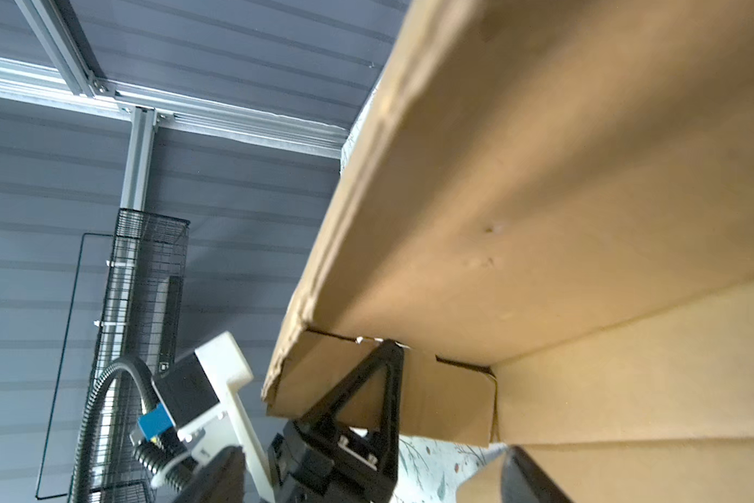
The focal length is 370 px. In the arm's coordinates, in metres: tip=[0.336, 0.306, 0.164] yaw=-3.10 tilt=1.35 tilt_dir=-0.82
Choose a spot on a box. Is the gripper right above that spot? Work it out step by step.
Box: at (609, 295)
Where the gripper would land: (731, 442)
Offset right in the image ≈ -0.011 m
Offset up in the image ≈ 0.054 m
Image right, in the arm's axes = (cos(yaw), sin(yaw)) = (cos(-3.10), sin(-3.10)) = (-0.999, -0.042)
Image up, in the arm's axes = (-sin(yaw), cos(yaw)) = (0.042, -0.999)
Move = offset right × image right + offset up × image up = -0.011 × (-0.999, -0.042) + 0.054 × (0.042, -0.999) = (0.013, -0.053) m
Target = tip + move = (0.336, 0.306) + (0.013, -0.053) = (0.349, 0.253) m
Length of the move = √(0.013² + (-0.053)²) = 0.055 m
Lined up (within 0.02 m)? 0.055 ≥ 0.02, so no
